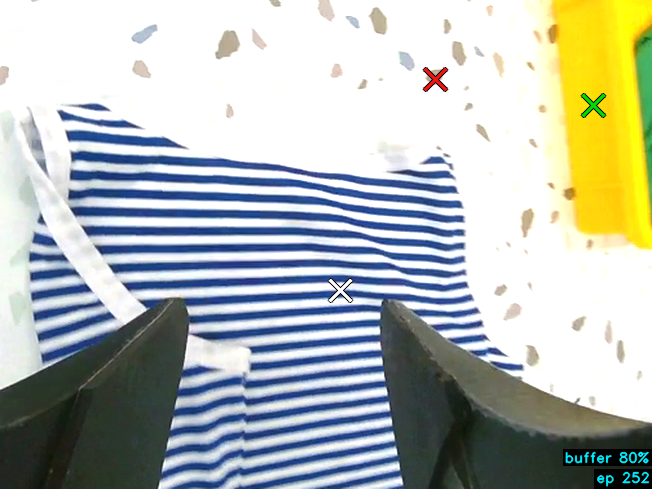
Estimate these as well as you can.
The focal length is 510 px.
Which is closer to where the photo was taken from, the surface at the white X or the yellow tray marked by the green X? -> The surface at the white X.
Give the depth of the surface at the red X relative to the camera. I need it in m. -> 0.356 meters.
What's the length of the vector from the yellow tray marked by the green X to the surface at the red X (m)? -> 0.135 meters.
